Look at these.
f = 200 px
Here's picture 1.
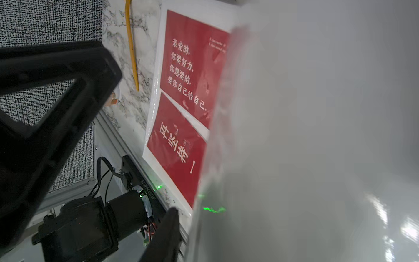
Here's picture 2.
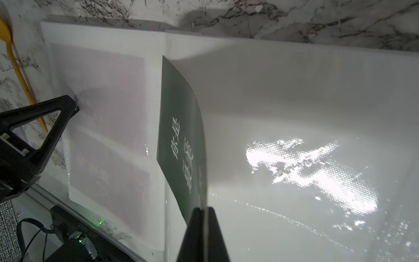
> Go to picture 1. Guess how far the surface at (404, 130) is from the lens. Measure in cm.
About 10.7 centimeters from the camera.
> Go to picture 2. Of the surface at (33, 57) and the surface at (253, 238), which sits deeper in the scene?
The surface at (33, 57) is the more distant one.
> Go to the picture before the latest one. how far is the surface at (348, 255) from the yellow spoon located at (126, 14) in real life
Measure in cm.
36.6 centimeters
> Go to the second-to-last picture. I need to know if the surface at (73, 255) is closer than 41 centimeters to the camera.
yes
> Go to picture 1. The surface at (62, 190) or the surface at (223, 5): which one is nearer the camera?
I'd say the surface at (223, 5).
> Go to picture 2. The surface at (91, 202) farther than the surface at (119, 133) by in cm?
Something like 8.0 centimeters.
